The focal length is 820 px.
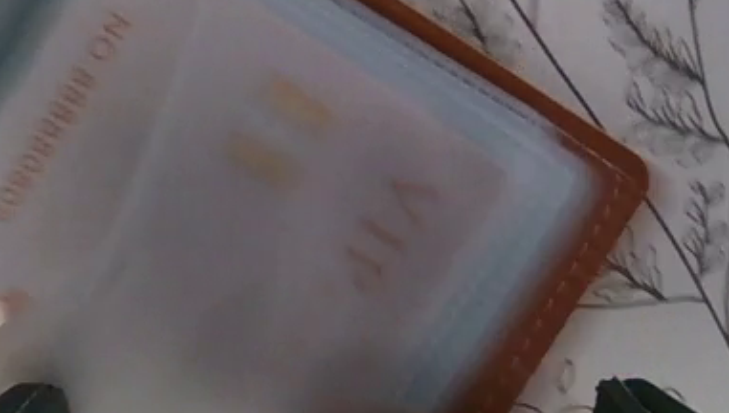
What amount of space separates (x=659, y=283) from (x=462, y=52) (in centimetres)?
4.4

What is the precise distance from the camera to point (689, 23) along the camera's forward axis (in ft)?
0.36

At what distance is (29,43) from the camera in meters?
0.09

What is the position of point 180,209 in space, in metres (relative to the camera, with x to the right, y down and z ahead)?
(-0.023, 0.000, 0.101)

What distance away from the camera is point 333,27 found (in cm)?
9.9

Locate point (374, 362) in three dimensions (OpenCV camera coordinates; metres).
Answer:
(0.001, 0.021, 0.112)

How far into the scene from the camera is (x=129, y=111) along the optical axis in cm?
9.6

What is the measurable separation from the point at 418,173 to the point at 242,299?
0.091 ft

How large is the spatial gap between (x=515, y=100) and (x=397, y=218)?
2.2cm

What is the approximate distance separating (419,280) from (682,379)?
0.143 feet

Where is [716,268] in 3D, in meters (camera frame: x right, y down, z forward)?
(0.050, 0.009, 0.119)

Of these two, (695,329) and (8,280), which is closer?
(8,280)

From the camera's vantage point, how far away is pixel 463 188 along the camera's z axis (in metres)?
0.11

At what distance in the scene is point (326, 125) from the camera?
0.334 ft

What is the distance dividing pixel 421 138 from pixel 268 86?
0.02 metres

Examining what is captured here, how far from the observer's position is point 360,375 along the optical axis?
11.2 centimetres

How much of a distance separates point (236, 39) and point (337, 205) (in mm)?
24

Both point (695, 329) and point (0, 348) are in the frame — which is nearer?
point (0, 348)

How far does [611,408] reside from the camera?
0.10 metres

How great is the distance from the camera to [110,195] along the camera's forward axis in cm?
9.8
